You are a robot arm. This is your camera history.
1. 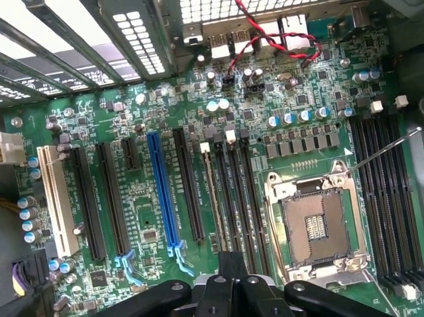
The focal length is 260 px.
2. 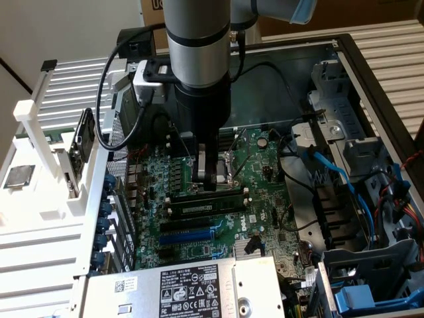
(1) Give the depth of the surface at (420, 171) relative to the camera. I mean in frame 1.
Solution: I'd estimate 21.5 cm.
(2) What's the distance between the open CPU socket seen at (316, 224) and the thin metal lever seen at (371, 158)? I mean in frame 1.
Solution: Straight line: 6.9 cm.
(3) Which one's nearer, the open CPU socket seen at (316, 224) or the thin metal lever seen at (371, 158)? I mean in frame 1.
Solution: The thin metal lever, I think.
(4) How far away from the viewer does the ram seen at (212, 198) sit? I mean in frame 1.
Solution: About 21.3 cm from the camera.
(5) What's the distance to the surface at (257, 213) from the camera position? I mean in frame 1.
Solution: About 21.0 cm from the camera.
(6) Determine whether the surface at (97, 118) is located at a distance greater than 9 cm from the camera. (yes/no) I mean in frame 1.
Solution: yes
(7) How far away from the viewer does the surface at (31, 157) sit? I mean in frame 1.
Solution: Looks like 20.8 cm.
